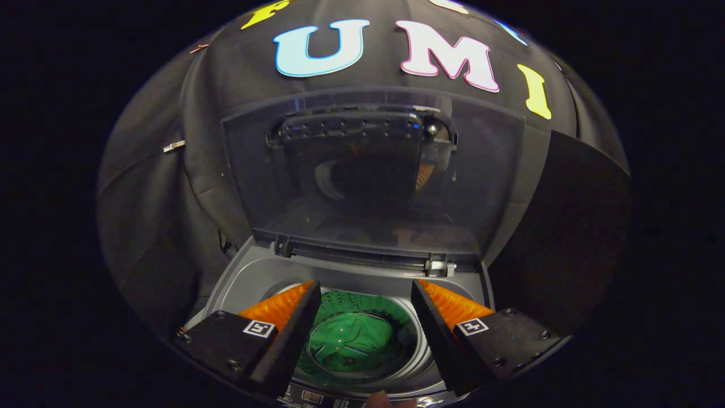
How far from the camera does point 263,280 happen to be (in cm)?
26.1

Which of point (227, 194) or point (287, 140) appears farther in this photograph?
point (227, 194)

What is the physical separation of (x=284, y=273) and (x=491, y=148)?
0.346 metres

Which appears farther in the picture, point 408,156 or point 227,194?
point 227,194

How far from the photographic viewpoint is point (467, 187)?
0.173 metres

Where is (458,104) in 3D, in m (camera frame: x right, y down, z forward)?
(0.083, -0.112, 0.127)

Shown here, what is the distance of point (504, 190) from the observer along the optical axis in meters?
0.165

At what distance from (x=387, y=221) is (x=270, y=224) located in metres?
0.168

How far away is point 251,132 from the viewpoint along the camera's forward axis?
0.538ft

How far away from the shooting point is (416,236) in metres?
0.216

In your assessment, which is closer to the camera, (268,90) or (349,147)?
(349,147)

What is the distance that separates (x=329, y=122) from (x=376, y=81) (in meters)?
0.421

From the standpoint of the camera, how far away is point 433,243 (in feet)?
0.715

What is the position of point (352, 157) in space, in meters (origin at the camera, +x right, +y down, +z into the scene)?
(-0.015, -0.058, 0.168)

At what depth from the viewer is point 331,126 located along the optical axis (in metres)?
0.144

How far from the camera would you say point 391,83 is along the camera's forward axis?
0.398 m

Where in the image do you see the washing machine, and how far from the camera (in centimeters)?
(255,275), 24.9 centimeters

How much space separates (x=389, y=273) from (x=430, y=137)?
189mm
